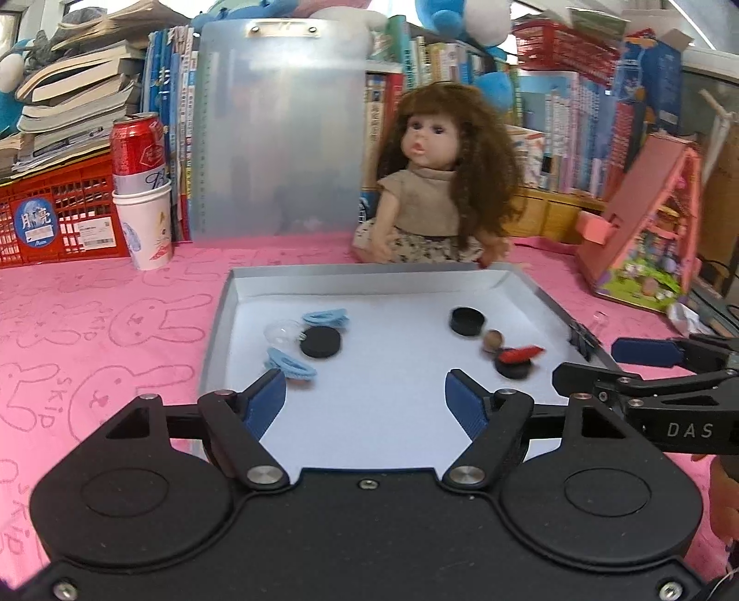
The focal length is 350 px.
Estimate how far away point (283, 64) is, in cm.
36.4
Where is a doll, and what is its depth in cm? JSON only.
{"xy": [447, 168], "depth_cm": 36.7}
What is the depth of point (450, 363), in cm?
26.6
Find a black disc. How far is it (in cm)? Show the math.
Position in the image: (322, 341)
Endpoints: (300, 342), (340, 342)
Span in the image = 340 − 300 = 40 px
Actual span ≈ 3.1 cm
Distance = focal length × actual span ÷ span in the image = 350 × 3.1 ÷ 40 = 27.1 cm
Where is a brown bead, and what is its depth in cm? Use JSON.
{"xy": [493, 339], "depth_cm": 27.3}
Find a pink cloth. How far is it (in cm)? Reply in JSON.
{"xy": [93, 334], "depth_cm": 24.4}
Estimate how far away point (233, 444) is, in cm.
6.9
